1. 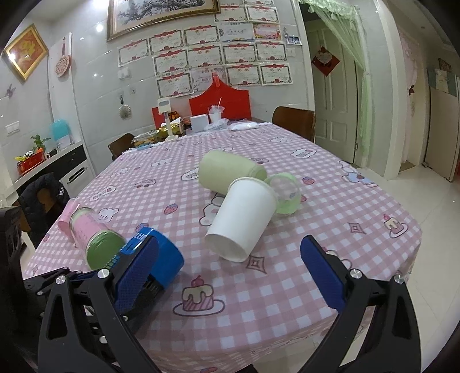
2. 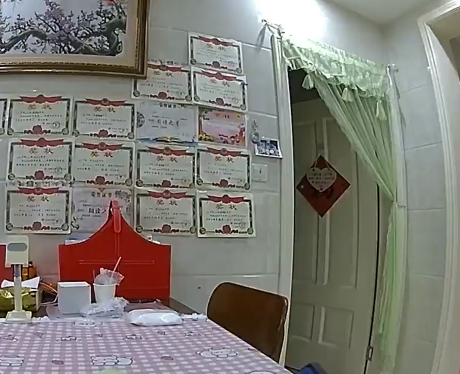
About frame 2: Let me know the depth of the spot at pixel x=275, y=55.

Somewhere near 1907 mm.

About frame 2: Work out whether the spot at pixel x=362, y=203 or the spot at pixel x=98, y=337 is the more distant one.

Looks like the spot at pixel x=362, y=203.

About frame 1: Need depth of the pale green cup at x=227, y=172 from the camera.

Its depth is about 286 mm.

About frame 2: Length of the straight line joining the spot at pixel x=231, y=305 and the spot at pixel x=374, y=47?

2070 mm

